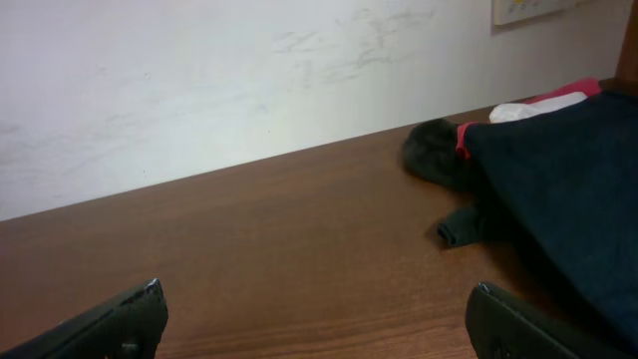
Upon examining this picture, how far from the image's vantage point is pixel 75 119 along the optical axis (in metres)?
0.591

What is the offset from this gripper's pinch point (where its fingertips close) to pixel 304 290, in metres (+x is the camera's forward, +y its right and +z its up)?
(0.228, -0.011, -0.077)

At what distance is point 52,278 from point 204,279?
24.9 centimetres

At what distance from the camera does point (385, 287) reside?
11.97 inches

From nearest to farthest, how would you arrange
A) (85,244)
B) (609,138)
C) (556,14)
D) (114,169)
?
(609,138) → (85,244) → (556,14) → (114,169)

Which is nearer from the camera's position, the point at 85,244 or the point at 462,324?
the point at 462,324

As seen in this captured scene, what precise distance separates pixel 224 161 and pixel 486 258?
0.496 metres

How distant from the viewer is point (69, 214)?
0.616m

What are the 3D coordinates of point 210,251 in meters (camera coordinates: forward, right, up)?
(0.417, -0.136, -0.095)

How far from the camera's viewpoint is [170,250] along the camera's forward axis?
0.439m

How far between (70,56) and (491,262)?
2.266 ft

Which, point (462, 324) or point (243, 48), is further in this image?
point (243, 48)

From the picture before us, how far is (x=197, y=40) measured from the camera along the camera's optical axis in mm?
543

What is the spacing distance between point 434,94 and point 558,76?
0.783 ft

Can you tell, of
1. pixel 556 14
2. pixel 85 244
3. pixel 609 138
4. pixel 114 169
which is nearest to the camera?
pixel 609 138

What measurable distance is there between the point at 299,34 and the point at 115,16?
0.983 ft

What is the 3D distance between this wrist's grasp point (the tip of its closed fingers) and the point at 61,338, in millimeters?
59

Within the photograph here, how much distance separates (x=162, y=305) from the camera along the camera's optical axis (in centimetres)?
9.4

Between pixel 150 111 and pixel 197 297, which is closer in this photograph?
pixel 197 297

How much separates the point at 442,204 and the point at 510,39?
1.257 ft

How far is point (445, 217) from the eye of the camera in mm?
369

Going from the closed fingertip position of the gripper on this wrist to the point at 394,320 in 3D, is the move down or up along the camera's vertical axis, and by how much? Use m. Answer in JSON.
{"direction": "down", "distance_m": 0.085}

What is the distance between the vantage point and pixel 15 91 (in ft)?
1.849

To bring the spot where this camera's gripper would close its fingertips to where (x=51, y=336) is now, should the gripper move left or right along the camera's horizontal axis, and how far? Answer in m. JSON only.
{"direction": "left", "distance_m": 0.049}

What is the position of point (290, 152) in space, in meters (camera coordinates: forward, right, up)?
(0.637, -0.050, 0.051)

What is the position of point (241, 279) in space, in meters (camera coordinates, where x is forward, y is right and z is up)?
(0.359, -0.083, -0.113)

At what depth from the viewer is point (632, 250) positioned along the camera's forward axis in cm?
24.3
